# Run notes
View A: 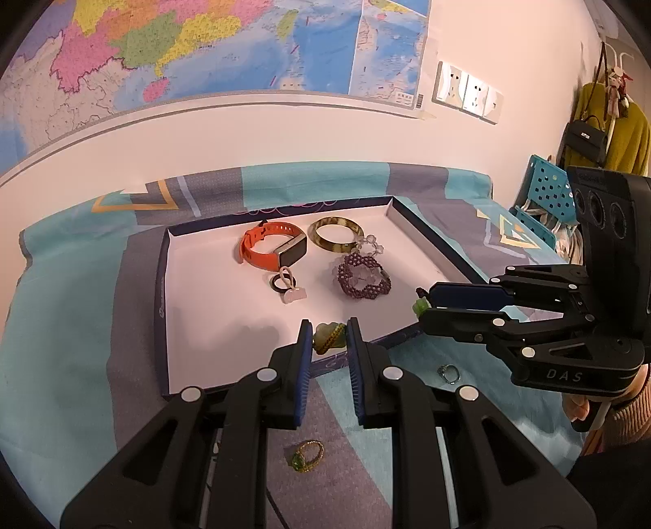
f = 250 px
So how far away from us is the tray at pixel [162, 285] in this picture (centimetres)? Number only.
18.1

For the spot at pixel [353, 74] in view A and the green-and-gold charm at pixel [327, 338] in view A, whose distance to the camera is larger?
spot at pixel [353, 74] in view A

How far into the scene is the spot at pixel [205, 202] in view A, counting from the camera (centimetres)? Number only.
32.0

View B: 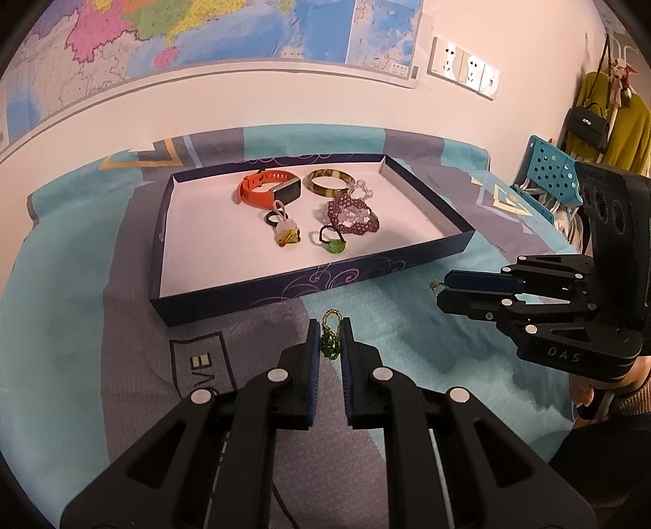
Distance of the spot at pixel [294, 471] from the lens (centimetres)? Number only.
10.0

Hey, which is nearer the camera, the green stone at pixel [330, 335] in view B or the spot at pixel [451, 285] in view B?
green stone at pixel [330, 335] in view B

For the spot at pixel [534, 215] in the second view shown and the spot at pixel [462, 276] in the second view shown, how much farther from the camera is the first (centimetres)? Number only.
22.0

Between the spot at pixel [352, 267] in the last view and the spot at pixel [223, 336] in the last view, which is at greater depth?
spot at pixel [352, 267] in the last view

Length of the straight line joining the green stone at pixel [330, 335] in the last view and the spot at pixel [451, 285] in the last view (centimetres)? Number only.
10.0

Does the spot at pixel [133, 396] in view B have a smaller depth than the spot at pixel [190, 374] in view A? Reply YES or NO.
YES

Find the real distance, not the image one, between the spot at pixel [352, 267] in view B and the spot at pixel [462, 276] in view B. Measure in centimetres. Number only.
8.1

